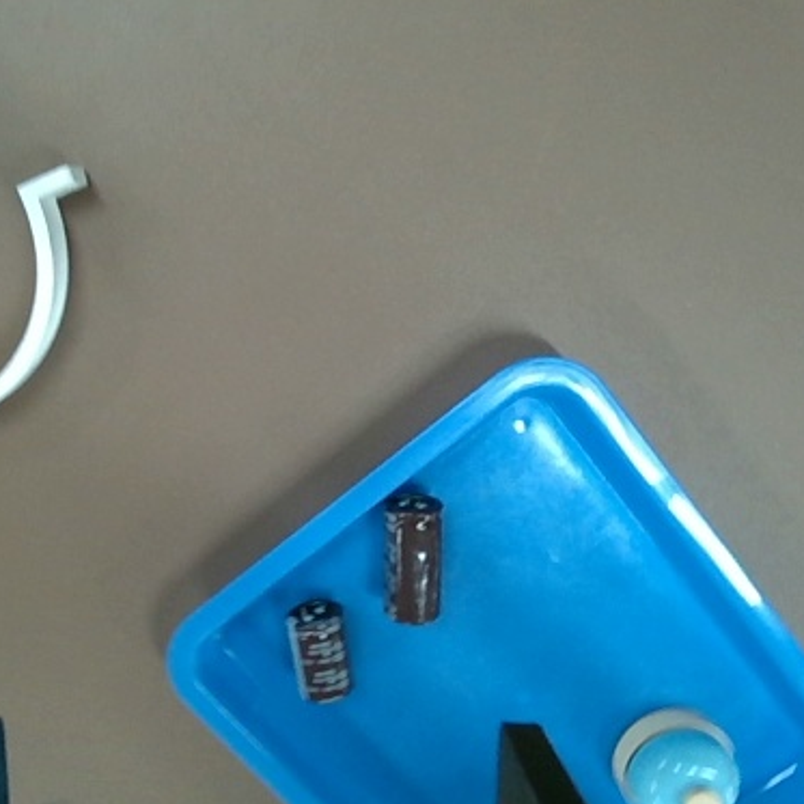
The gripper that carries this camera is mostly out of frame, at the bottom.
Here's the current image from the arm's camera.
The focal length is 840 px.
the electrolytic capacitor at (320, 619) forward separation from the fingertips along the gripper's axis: 258 mm
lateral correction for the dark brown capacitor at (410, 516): Right
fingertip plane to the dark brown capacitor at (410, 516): 246 mm
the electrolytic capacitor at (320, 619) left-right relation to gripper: Right
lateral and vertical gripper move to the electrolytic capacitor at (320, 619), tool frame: Right: 18 mm, down: 46 mm
